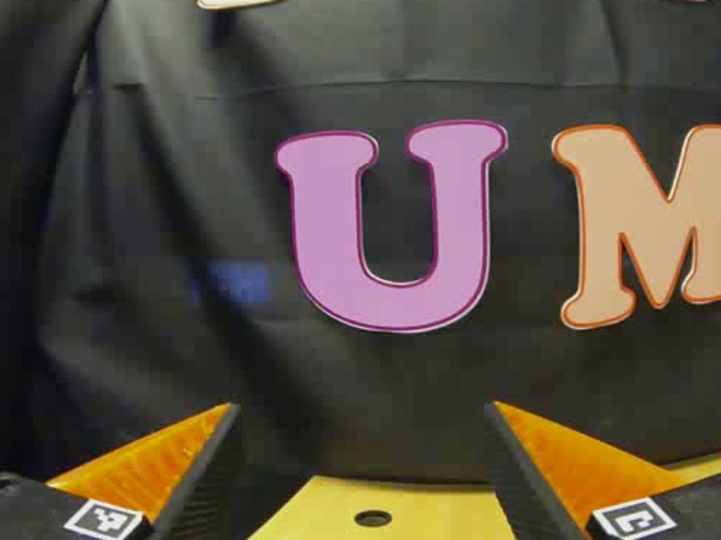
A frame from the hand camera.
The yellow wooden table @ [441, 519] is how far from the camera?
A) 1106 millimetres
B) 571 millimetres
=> B
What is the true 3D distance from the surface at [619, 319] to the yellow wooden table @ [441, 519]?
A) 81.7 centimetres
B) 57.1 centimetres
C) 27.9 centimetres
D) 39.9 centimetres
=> D
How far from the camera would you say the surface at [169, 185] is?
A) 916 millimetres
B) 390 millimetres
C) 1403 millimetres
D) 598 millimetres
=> D
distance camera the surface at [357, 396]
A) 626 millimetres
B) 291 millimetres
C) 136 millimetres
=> A
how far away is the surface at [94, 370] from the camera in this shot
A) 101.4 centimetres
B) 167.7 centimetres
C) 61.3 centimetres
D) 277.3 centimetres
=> C
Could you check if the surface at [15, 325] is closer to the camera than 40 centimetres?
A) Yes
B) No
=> B
